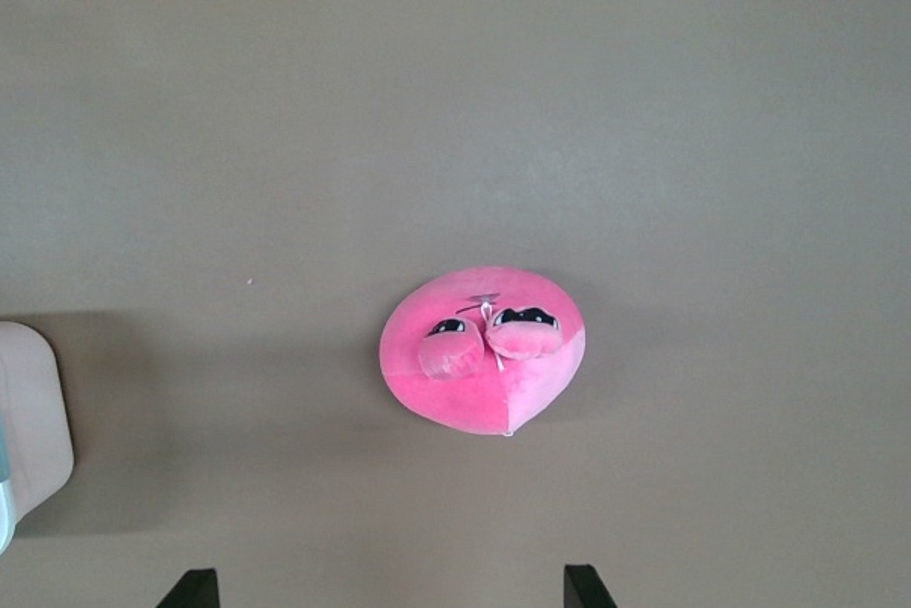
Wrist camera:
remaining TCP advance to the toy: 287 mm
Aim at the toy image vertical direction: up
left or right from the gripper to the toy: right
